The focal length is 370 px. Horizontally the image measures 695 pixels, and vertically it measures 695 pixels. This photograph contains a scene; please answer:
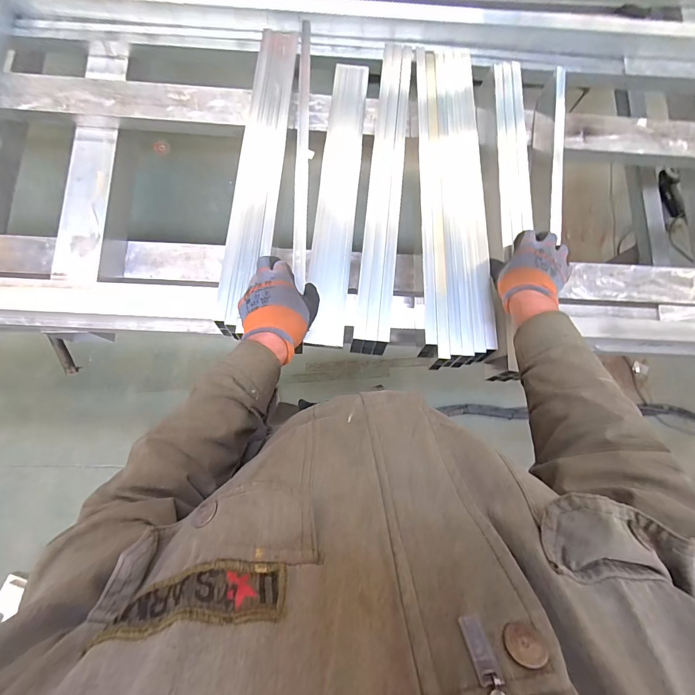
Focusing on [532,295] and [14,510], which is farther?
[14,510]

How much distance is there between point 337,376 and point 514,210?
0.936m

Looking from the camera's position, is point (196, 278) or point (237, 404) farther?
point (196, 278)

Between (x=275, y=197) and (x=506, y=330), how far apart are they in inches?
19.03

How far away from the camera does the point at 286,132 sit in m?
0.752

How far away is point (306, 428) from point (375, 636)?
195mm

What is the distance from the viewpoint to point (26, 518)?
1.278m

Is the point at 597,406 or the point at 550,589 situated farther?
the point at 597,406

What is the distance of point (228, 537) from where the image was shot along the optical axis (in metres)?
0.208

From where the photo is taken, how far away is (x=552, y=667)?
0.154 metres

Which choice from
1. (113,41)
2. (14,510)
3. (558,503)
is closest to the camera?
(558,503)

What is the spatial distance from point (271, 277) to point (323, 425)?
0.242 meters

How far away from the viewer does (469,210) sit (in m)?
0.704

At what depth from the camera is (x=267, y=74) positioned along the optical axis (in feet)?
2.610

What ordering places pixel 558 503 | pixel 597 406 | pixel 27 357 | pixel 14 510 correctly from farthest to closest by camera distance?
1. pixel 27 357
2. pixel 14 510
3. pixel 597 406
4. pixel 558 503

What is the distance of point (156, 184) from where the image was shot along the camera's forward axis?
1746mm

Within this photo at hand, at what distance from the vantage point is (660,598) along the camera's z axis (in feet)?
0.665

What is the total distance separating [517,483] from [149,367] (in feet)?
4.989

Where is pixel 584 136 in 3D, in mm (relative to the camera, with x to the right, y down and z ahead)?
(569, -508, 902)

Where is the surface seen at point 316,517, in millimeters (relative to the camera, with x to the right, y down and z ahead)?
(-20, 110, 238)

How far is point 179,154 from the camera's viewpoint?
5.603 feet

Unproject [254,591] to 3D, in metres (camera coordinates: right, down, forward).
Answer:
(-0.048, 0.125, 0.189)

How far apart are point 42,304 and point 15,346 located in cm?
94.7
